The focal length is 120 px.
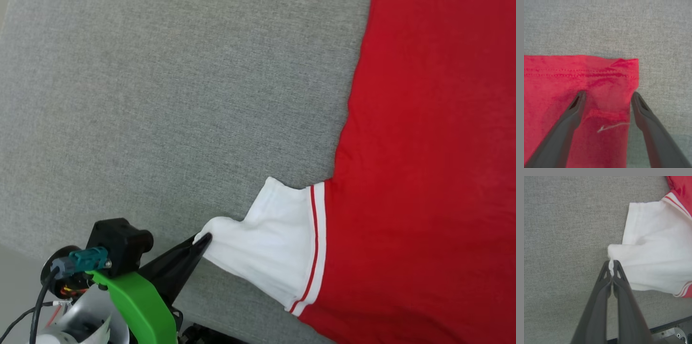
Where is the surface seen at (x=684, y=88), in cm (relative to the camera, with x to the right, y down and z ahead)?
(6.3, 0.4, 9.6)

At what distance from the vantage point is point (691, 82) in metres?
0.097

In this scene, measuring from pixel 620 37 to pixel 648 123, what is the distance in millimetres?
72

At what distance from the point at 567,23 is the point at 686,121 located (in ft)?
0.436

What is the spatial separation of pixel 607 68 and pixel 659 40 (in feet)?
0.166

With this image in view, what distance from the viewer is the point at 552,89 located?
99 millimetres

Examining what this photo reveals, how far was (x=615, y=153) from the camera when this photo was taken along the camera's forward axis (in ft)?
0.315

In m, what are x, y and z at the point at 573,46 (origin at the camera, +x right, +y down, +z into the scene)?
(-0.030, -0.033, 0.099)

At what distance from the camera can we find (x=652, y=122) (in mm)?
71

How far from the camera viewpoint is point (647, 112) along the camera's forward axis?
0.078 meters

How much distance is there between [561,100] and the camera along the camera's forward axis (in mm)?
98

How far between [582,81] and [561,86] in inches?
0.77

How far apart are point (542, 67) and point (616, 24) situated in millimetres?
76

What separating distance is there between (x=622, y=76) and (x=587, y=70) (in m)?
0.030

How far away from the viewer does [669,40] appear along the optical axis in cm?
9.9

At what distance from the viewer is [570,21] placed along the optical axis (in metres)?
0.099

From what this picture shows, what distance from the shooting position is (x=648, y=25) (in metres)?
0.100

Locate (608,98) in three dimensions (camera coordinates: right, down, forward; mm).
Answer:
(0, 12, 97)
